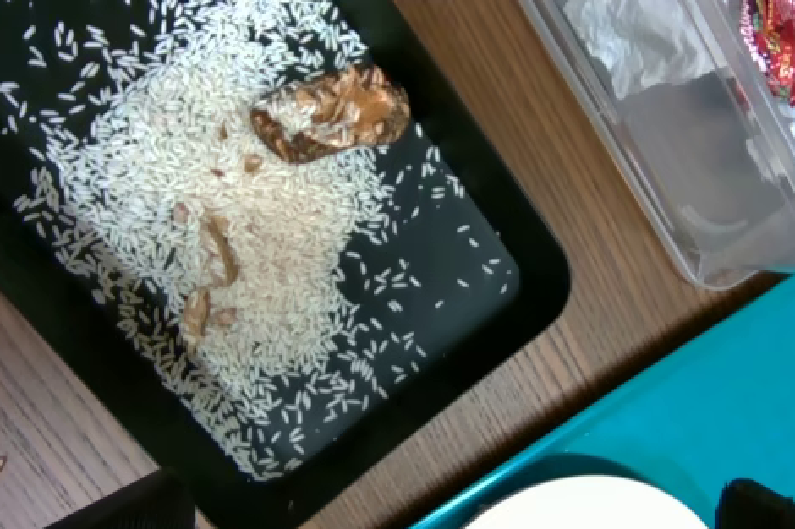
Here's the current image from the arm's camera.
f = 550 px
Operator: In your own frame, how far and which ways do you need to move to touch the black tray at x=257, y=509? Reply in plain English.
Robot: 87 mm left, 115 mm down and 106 mm forward, gripper frame.
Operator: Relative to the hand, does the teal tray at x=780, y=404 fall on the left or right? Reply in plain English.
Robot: Right!
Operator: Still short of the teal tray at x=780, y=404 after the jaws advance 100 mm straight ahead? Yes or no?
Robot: Yes
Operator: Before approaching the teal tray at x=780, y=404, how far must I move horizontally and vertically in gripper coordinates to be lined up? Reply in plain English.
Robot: To center the teal tray at x=780, y=404 on the tool axis, the gripper moves 188 mm right and 119 mm down.
